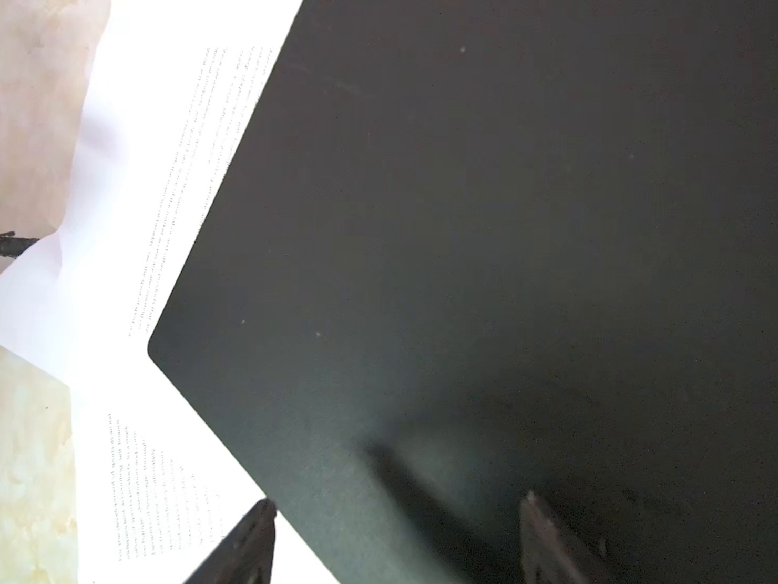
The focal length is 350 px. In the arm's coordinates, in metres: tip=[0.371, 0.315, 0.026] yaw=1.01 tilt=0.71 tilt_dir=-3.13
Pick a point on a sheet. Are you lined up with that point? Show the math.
Sheet: pixel (71, 308)
Where the gripper would land if lowered straight down: (413, 497)
Offset right in the image ≈ -0.211 m
Offset up in the image ≈ 0.068 m
Image right, in the arm's axes = (cos(yaw), sin(yaw)) = (cos(1.01), sin(1.01)) = (0.532, 0.847)
Image up, in the arm's axes = (-sin(yaw), cos(yaw)) = (-0.847, 0.532)
Move = offset right * image right + offset up * image up = -0.211 * (0.532, 0.847) + 0.068 * (-0.847, 0.532) = (-0.170, -0.143) m
New position = tip + move = (0.371, 0.315) + (-0.170, -0.143) = (0.201, 0.172) m
Length of the move = sqrt((-0.170)^2 + (-0.143)^2) = 0.222 m
Lined up (within 0.02 m)? 0.222 >= 0.02, so no
